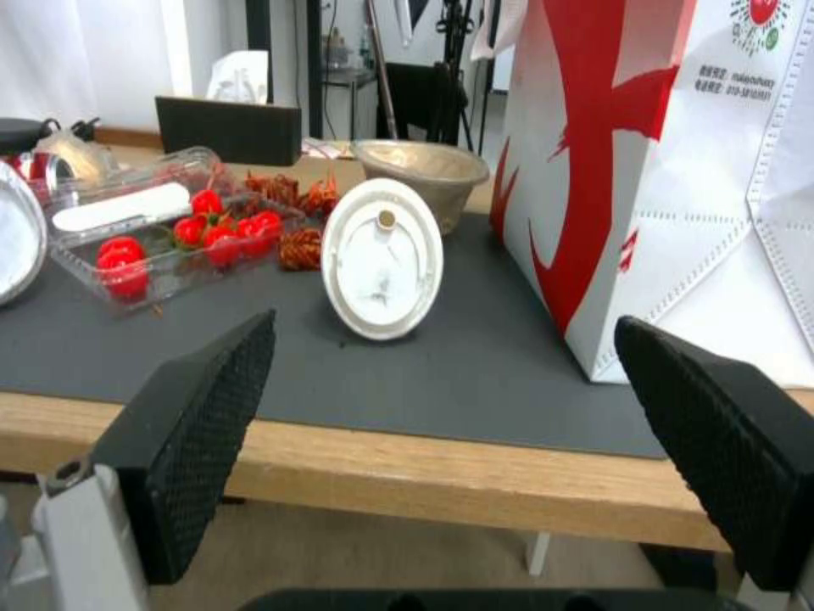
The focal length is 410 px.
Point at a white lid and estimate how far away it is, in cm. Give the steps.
Pixel: (382, 258)
Edge pixels: (320, 259), (443, 259)
Apparent span = 443 - 320 = 123 px
True span ≈ 9.1 cm
Distance = focal length * true span / apparent span = 410 * 9.1 / 123 = 30.3 cm
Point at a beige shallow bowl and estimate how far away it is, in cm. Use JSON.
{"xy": [421, 177], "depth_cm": 43.5}
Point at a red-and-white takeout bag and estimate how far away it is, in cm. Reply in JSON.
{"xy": [671, 169], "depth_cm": 25.0}
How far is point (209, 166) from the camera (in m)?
0.513
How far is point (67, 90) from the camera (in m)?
0.802
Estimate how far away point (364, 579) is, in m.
1.037
